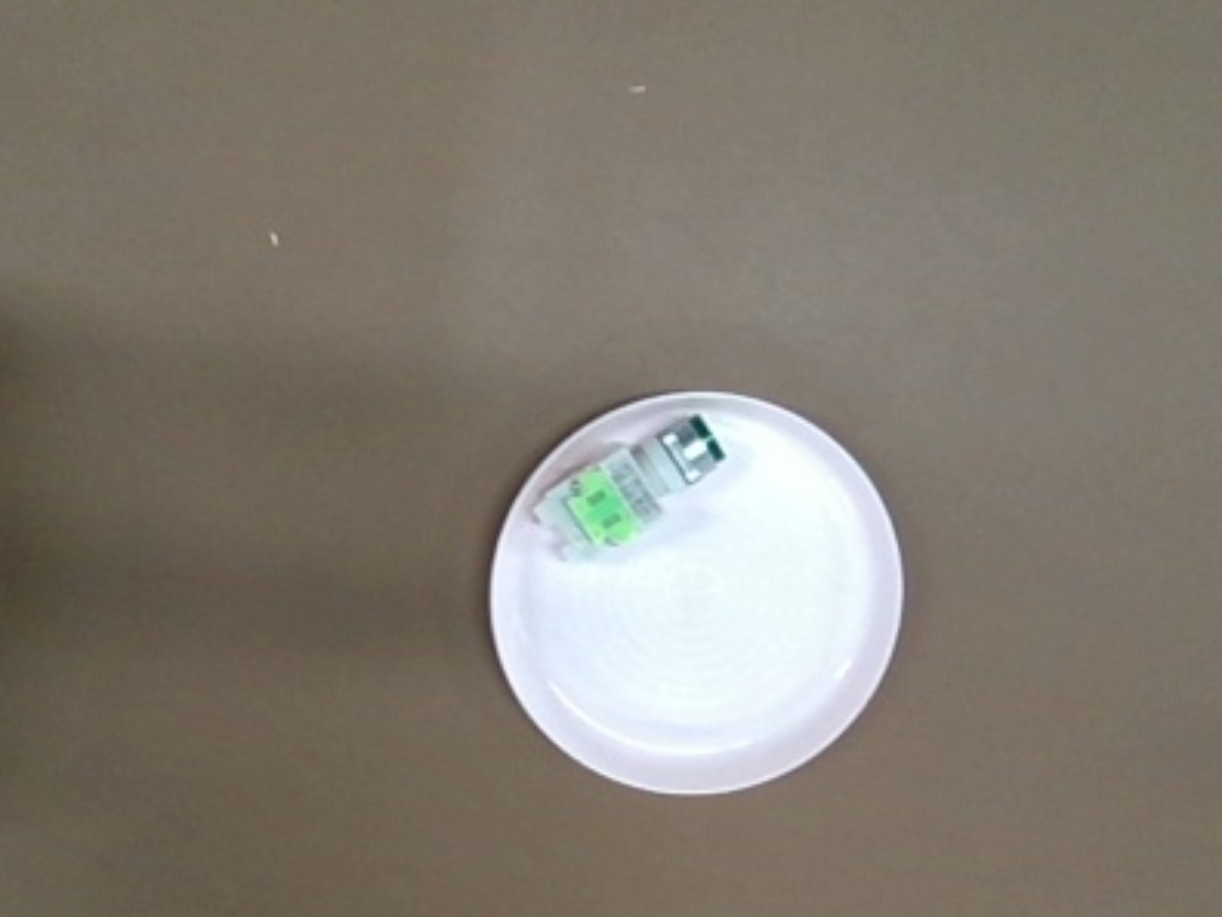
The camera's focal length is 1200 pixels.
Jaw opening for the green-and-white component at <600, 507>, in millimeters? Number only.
33
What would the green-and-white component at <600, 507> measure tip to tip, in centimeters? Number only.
8
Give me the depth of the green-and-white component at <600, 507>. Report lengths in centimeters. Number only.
51
